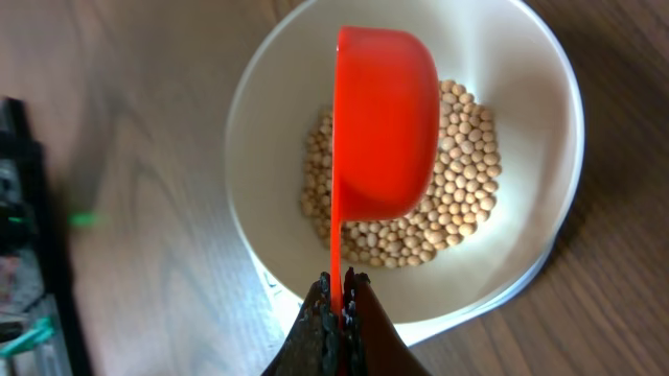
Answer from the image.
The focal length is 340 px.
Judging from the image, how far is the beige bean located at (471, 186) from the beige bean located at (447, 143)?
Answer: ~2.8 cm
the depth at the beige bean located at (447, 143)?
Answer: ~19.8 cm
